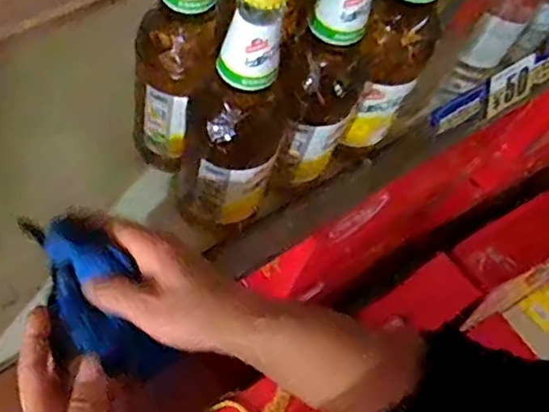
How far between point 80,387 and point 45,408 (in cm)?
2.4

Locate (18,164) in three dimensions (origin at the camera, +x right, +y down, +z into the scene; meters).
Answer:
(-0.228, -0.037, 0.514)

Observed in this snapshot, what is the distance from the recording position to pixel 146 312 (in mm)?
368

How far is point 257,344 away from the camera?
37.6 cm

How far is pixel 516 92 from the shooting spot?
68.6 centimetres

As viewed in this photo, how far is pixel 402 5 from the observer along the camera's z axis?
466 mm

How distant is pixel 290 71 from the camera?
17.47 inches

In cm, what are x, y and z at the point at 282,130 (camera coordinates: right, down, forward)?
(0.3, -5.5, 46.9)

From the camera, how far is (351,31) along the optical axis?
41.8 cm

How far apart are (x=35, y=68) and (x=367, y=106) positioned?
282 millimetres

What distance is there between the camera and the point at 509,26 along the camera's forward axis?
0.628 metres

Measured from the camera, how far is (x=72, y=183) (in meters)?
0.544

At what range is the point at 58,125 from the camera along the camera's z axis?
0.529 m

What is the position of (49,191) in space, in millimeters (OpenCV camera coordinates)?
(-206, -13, 532)

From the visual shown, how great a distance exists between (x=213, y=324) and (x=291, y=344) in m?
0.049
